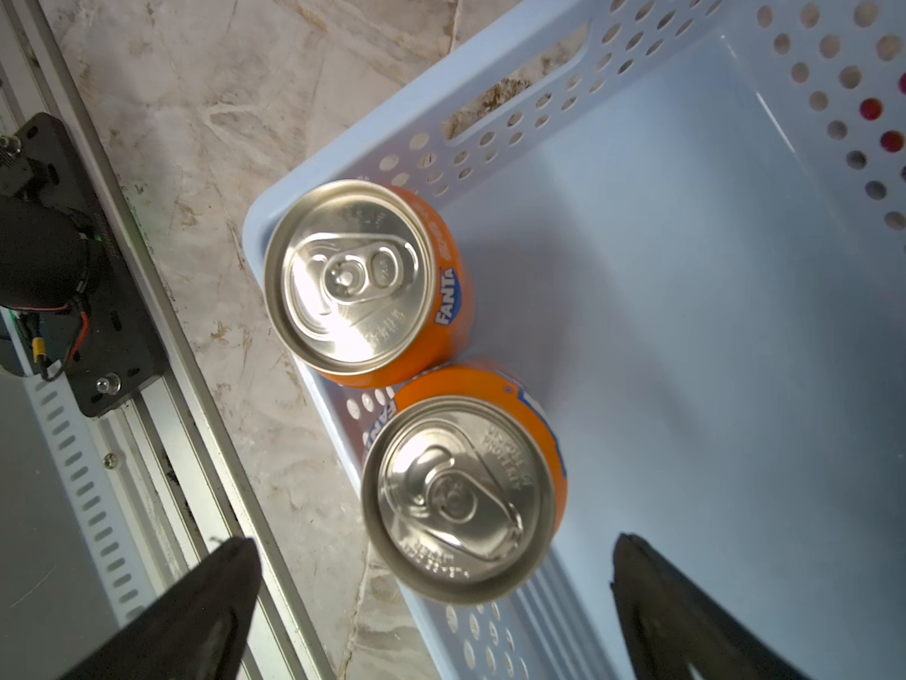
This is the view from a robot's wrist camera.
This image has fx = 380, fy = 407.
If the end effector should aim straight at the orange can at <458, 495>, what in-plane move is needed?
right 0.6 cm, up 0.4 cm
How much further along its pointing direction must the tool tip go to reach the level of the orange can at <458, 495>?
about 1.5 cm
